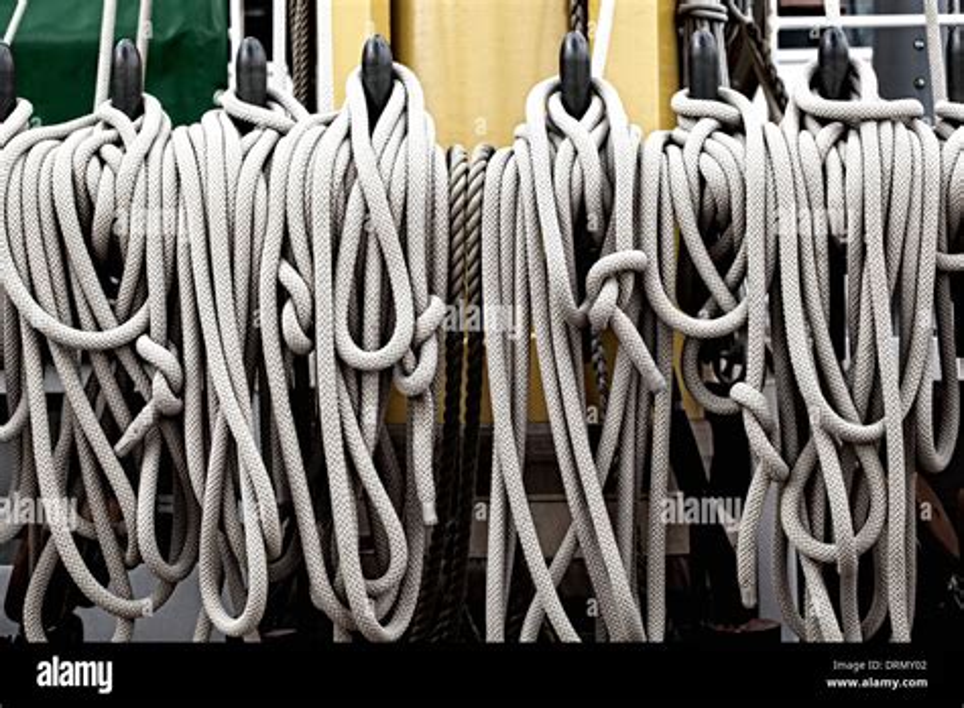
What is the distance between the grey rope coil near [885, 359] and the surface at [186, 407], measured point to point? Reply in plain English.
Somewhere around 0.70 meters.
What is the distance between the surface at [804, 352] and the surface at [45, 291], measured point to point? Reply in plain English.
Somewhere around 0.76 meters.
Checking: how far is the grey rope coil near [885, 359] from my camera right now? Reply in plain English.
About 2.36 meters from the camera.
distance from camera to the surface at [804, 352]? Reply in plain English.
It's about 2.38 meters away.
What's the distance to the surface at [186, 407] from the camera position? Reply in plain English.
2.41 meters from the camera.
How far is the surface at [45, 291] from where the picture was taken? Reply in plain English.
Around 2.41 meters.
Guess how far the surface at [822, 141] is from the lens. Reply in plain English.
It's about 2.41 meters away.
